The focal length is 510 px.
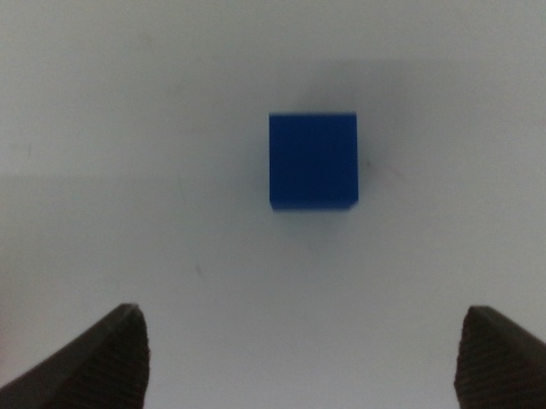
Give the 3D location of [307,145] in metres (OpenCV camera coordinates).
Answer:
(0.020, -0.033, 0.294)

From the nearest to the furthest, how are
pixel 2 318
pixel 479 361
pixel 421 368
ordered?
pixel 479 361 < pixel 421 368 < pixel 2 318

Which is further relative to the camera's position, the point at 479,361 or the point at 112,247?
the point at 112,247

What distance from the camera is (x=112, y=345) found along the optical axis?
9.8 centimetres

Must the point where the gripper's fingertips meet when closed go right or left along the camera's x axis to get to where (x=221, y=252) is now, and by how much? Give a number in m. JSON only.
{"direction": "left", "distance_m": 0.042}

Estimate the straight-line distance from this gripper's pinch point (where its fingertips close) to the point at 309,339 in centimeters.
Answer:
22.0

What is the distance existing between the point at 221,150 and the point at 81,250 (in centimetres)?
11.6

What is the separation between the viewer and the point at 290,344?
1.089 ft

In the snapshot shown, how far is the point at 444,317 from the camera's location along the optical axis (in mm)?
327

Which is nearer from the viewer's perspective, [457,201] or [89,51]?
[457,201]

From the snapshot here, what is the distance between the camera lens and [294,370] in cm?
33.0

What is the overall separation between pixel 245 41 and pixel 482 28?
161mm

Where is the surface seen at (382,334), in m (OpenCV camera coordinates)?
(0.070, 0.083, 0.328)

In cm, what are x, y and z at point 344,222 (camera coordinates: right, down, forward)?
(4.7, 1.2, 33.8)

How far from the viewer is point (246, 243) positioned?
13.43 inches

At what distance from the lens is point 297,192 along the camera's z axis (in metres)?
0.290

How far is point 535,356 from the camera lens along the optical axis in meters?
0.090

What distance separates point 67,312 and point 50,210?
0.070 meters

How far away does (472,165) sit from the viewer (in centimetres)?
33.7

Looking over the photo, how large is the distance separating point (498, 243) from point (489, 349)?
25.1 centimetres

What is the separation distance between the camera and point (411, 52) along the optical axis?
0.348 m

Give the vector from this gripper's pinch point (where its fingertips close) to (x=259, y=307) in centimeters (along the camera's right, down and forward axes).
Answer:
(-1.6, 3.6, 21.7)

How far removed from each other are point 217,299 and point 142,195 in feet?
0.284

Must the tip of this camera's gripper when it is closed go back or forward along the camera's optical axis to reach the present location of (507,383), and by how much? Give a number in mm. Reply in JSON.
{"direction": "back", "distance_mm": 24}

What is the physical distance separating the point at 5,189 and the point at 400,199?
0.269m

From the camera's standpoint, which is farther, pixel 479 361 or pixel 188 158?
pixel 188 158

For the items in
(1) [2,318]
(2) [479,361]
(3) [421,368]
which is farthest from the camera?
(1) [2,318]
